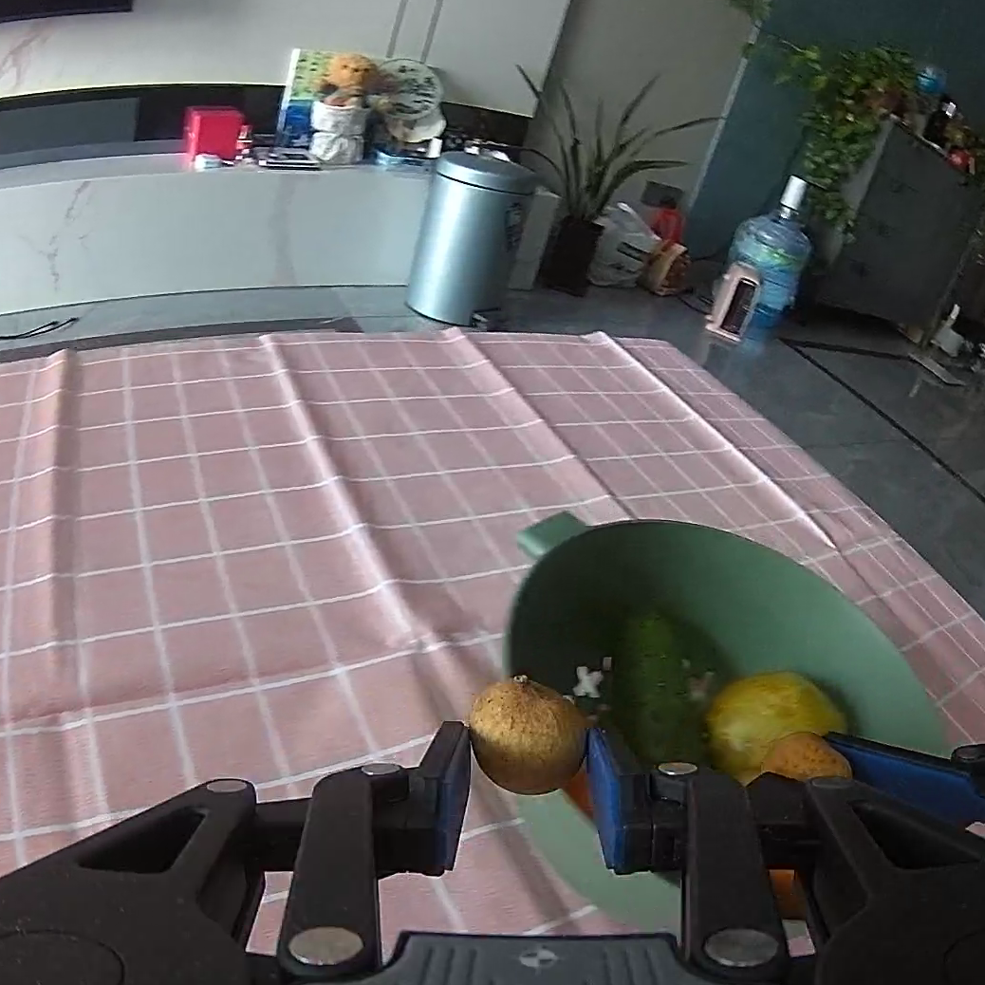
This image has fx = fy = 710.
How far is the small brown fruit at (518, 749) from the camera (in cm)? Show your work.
Actual size ≈ 2.4 cm
Opposite edges: (501, 786), (549, 689)
Size in pixels = √((549 − 501)² + (786 − 689)²) = 108 px
Depth = focal length × actual size ÷ size in pixels = 710 × 2.4 ÷ 108 = 15.8 cm
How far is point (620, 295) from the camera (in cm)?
218.8
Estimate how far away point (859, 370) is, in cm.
245.3
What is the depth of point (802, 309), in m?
2.630
